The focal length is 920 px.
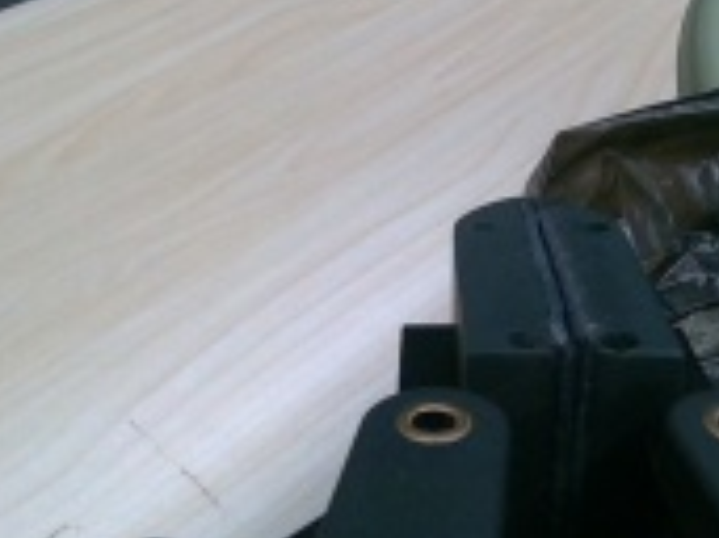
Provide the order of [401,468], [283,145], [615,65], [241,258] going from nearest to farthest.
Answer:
1. [401,468]
2. [241,258]
3. [283,145]
4. [615,65]

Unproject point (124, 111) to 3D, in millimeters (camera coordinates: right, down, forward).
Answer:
(-107, -73, 428)

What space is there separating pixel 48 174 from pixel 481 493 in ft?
1.20

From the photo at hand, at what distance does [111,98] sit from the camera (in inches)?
17.08

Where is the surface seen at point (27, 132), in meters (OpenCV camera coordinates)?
(-0.145, -0.061, 0.415)

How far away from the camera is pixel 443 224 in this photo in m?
0.39

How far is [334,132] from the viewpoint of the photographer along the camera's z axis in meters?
0.43

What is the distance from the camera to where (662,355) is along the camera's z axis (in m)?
0.08

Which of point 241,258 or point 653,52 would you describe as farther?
point 653,52

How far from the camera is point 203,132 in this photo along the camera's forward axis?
421mm

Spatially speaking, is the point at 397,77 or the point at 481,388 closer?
the point at 481,388

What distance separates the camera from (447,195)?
15.88 inches

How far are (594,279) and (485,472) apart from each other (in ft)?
0.10

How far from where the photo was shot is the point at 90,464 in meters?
0.31

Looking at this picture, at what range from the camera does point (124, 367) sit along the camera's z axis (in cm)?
33.8

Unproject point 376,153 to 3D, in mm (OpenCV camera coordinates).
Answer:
(9, -53, 419)

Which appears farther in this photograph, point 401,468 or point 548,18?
point 548,18

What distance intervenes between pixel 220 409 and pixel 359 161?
0.455 ft

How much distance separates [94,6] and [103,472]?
270 mm

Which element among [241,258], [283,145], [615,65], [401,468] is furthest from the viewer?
[615,65]

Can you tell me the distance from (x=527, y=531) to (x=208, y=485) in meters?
0.24

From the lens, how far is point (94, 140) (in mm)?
415

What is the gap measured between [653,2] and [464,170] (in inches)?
7.81
